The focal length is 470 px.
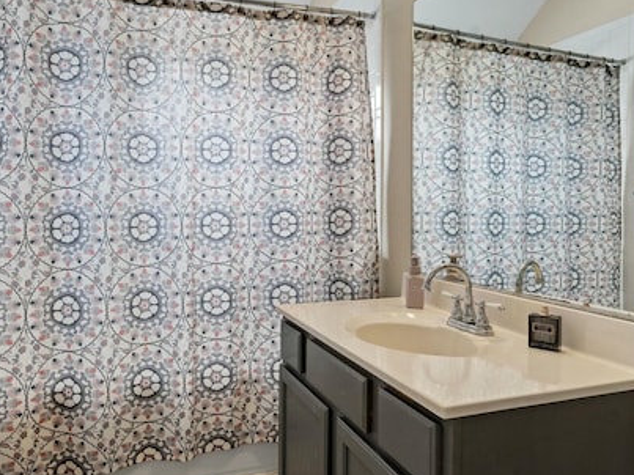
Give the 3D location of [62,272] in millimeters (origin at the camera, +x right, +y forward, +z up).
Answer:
(-1013, 1794, -140)

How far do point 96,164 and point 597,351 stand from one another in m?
1.78

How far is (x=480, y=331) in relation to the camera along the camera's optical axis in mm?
1514

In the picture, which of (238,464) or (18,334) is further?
(238,464)

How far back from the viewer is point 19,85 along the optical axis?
1.71 meters

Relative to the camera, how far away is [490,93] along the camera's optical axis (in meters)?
1.71

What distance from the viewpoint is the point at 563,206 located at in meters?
1.46

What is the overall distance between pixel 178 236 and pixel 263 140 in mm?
561

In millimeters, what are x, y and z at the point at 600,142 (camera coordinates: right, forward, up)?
(735, 1312, 251)

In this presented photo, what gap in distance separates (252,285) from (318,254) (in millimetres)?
334

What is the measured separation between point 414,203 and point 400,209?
0.41 ft

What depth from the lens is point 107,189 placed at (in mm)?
1842

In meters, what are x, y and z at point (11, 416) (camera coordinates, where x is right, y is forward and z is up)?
(-1.20, 1.77, -0.70)

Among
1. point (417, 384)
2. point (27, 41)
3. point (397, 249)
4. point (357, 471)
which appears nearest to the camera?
point (417, 384)

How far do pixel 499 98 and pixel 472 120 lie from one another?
13 cm

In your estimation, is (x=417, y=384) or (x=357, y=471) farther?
(x=357, y=471)

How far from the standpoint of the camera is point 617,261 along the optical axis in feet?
4.14

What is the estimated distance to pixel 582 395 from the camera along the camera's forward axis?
3.55ft

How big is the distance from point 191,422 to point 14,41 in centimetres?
172

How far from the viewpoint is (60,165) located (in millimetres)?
1776

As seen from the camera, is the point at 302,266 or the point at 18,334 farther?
the point at 302,266

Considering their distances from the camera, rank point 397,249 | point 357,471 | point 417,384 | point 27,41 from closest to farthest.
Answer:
point 417,384 → point 357,471 → point 27,41 → point 397,249

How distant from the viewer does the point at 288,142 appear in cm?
211
